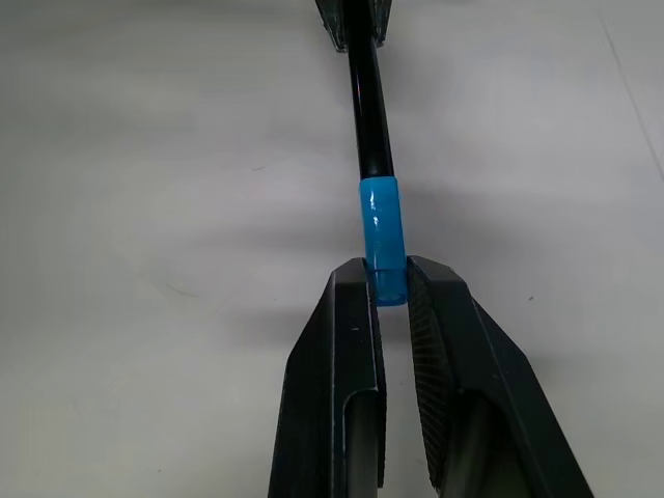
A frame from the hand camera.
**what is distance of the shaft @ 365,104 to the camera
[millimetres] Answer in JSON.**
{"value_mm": 110}

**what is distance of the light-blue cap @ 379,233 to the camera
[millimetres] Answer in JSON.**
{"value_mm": 99}

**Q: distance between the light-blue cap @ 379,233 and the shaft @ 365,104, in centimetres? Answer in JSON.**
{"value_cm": 3.7}

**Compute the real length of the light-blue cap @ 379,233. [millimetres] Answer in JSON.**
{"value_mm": 32}

